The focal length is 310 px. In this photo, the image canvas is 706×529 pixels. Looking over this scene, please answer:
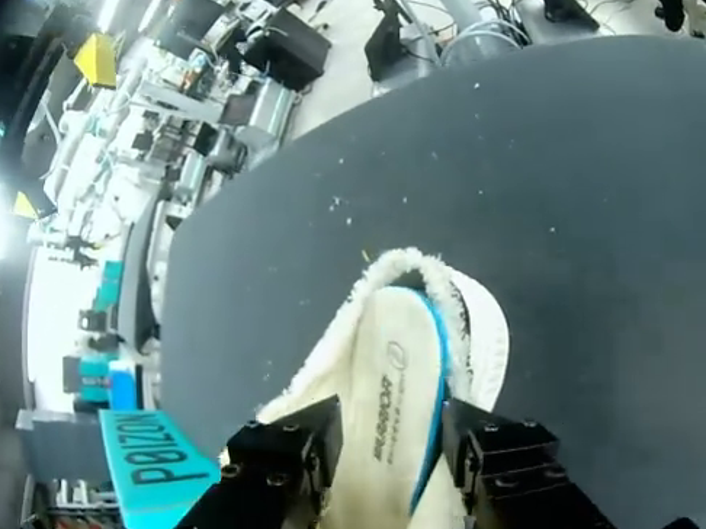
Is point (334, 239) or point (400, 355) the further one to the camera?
point (334, 239)

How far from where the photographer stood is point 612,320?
102 millimetres

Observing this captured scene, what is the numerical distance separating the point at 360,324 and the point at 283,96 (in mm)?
2137

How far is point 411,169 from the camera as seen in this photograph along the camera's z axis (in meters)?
0.20

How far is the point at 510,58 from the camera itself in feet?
0.54

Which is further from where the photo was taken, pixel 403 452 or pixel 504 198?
pixel 504 198

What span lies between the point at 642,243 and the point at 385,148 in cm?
18.4

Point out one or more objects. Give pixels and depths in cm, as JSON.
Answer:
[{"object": "pale insole", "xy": [391, 398], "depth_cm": 11.9}]

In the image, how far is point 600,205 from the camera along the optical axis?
0.378 feet

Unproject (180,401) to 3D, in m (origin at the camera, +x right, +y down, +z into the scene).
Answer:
(-0.310, 0.227, 0.437)

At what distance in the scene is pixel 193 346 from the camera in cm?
40.9

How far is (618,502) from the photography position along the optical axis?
0.07 meters

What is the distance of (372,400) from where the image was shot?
0.413 feet

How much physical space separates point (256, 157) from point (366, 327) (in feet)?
6.74

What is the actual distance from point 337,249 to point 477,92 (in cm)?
15.5

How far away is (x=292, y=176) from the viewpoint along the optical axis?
0.30m

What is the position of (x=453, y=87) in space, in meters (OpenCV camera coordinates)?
(0.069, -0.133, 0.192)

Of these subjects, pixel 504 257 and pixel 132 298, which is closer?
pixel 504 257
